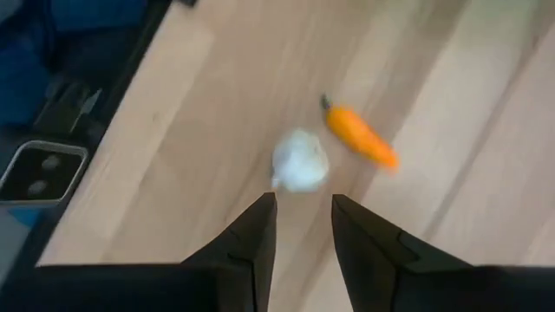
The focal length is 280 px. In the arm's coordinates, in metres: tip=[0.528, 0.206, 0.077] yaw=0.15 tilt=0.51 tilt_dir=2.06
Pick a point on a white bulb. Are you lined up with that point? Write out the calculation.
White bulb: pixel (300, 162)
Going straight down, the gripper lands at: (316, 199)
Gap right in the picture ≈ -0.009 m
Gap up in the picture ≈ 0.023 m
Picture right, in the arm's axes = (cos(yaw), sin(yaw)) = (cos(0.15), sin(0.15)) = (0.989, 0.149)
Picture up, in the arm's axes = (-sin(yaw), cos(yaw)) = (-0.149, 0.989)
Move = gap right × picture right + gap up × picture up = -0.009 × (0.989, 0.149) + 0.023 × (-0.149, 0.989) = (-0.012, 0.021) m
New position = tip + move = (0.528, 0.206) + (-0.012, 0.021) = (0.516, 0.227) m
Distance to move = √((-0.012)² + 0.021²) = 0.024 m
Lined up (within 0.02 m)? 0.024 ≥ 0.02, so no
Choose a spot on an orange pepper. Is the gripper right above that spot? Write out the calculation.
Orange pepper: pixel (362, 138)
Going straight down, the gripper lands at: (316, 199)
Gap right in the picture ≈ 0.028 m
Gap up in the picture ≈ 0.036 m
Picture right, in the arm's axes = (cos(yaw), sin(yaw)) = (cos(0.15), sin(0.15)) = (0.989, 0.149)
Picture up, in the arm's axes = (-sin(yaw), cos(yaw)) = (-0.149, 0.989)
Move = gap right × picture right + gap up × picture up = 0.028 × (0.989, 0.149) + 0.036 × (-0.149, 0.989) = (0.022, 0.040) m
New position = tip + move = (0.528, 0.206) + (0.022, 0.040) = (0.550, 0.246) m
Distance to move = √(0.022² + 0.040²) = 0.046 m
Lined up (within 0.02 m)? 0.046 ≥ 0.02, so no
